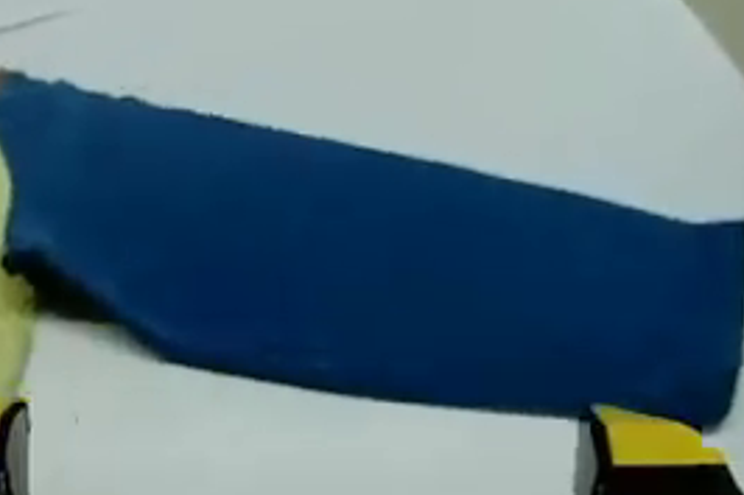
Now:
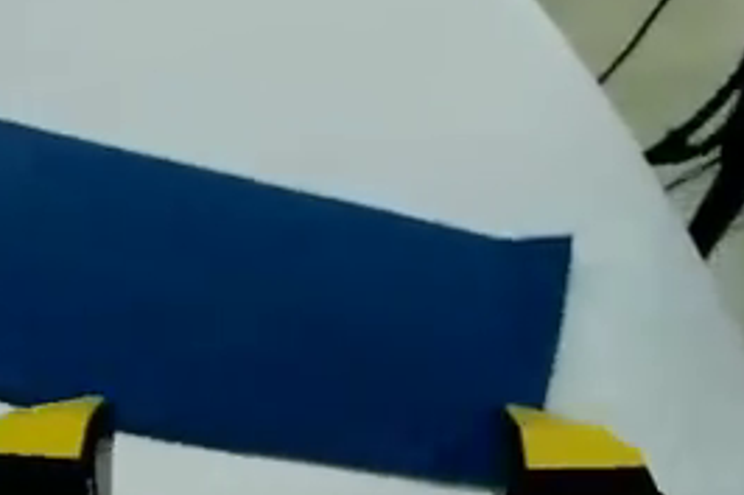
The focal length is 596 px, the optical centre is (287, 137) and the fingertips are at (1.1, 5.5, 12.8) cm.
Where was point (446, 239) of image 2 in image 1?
[636, 222]
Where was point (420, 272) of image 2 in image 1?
[621, 251]
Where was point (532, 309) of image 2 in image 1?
[719, 286]
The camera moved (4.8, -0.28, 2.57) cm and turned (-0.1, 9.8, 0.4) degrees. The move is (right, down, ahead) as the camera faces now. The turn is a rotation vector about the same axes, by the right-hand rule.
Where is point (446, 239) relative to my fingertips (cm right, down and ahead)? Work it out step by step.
Same point in image 1: (636, 222)
Lens distortion: too large to triangulate
Depth ≈ 20.3 cm
Right of the camera ≈ 5.6 cm
Down from the camera ≈ 3.6 cm
Offset = (right, down, depth) - fingertips = (5.6, 3.6, 20.3) - (1.1, 5.5, 12.8) = (4.5, -1.9, 7.5) cm
If I closed now, would that point be between the fingertips? no
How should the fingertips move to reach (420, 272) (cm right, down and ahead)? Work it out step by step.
Same point in image 1: (621, 251)
Lens distortion: too large to triangulate
Depth ≈ 19.3 cm
Right of the camera ≈ 4.5 cm
Down from the camera ≈ 4.5 cm
Offset = (right, down, depth) - fingertips = (4.5, 4.5, 19.3) - (1.1, 5.5, 12.8) = (3.4, -1.0, 6.5) cm
If I closed now, would that point be between the fingertips? no
